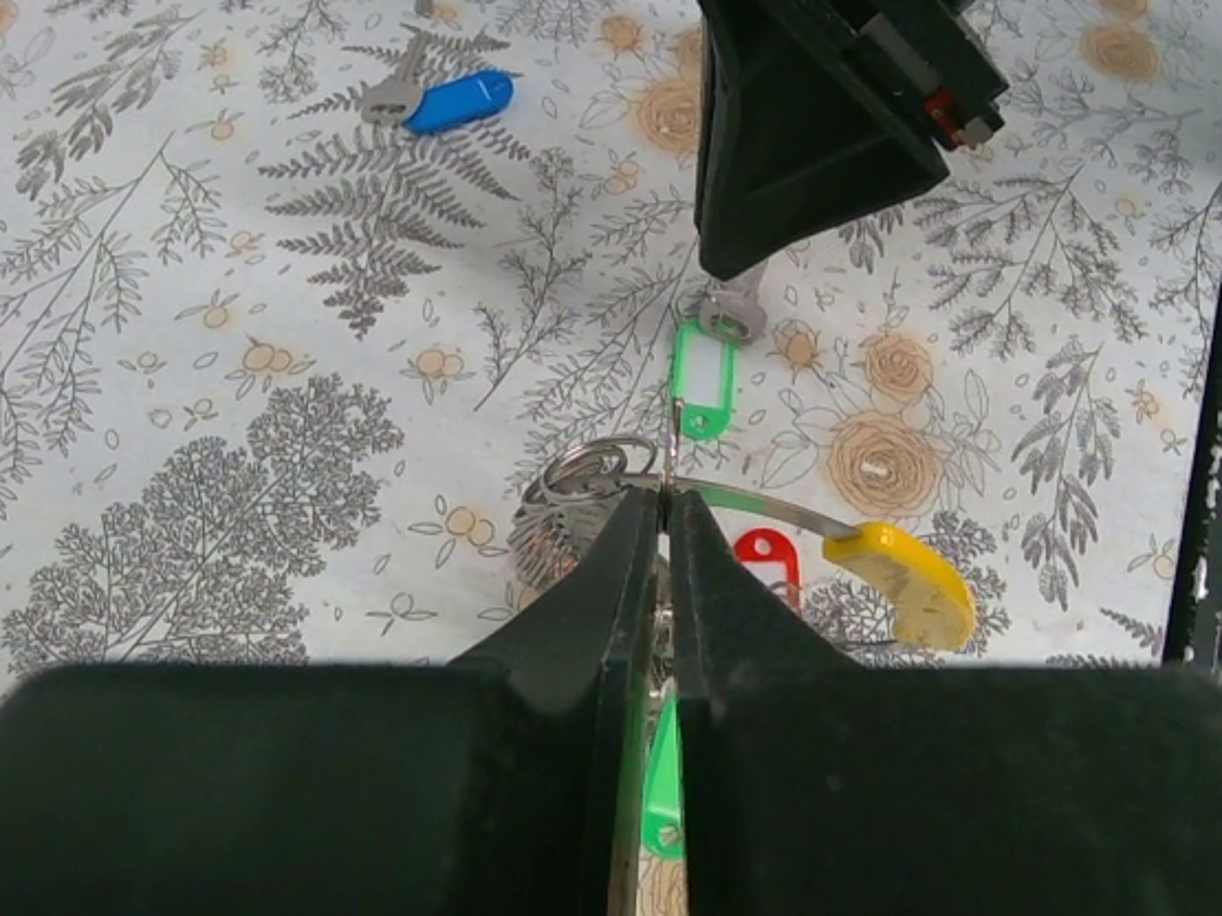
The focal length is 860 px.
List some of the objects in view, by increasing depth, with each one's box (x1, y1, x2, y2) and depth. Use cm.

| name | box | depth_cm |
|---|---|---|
| key with green tag | [672, 319, 738, 440] | 31.1 |
| key with blue tag | [403, 70, 513, 134] | 35.5 |

